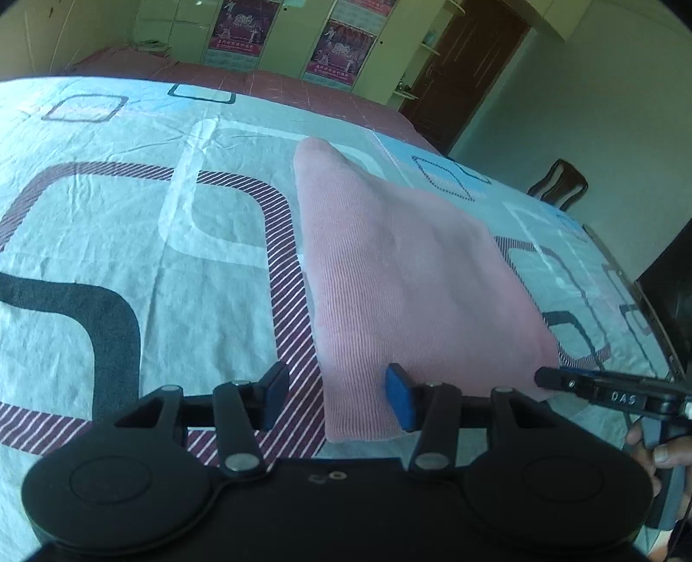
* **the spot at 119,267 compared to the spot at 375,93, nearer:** The spot at 119,267.
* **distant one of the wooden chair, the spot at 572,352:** The wooden chair.
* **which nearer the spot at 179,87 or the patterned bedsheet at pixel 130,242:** The patterned bedsheet at pixel 130,242.
